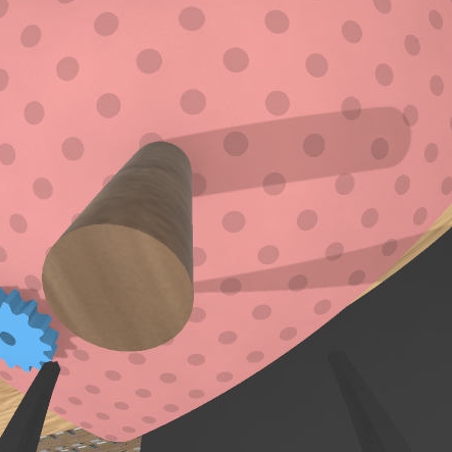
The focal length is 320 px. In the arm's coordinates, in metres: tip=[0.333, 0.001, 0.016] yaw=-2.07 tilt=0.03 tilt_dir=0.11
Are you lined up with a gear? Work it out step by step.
Gear: pixel (16, 323)
Where the gripper would land: (193, 295)
Error right in the image ≈ -0.091 m
Error up in the image ≈ -0.013 m
Image right, in the arm's axes = (cos(yaw), sin(yaw)) = (cos(-2.07), sin(-2.07)) = (-0.479, -0.878)
Image up, in the arm's axes = (-sin(yaw), cos(yaw)) = (0.878, -0.479)
Move = error right · image right + error up · image up = -0.091 · (-0.479, -0.878) + (-0.013) · (0.878, -0.479) = (0.032, 0.086) m
New position = tip + move = (0.333, 0.001) + (0.032, 0.086) = (0.365, 0.087) m
Distance to move = √(0.032² + 0.086²) = 0.092 m
Lined up (within 0.02 m)? 0.092 ≥ 0.02, so no
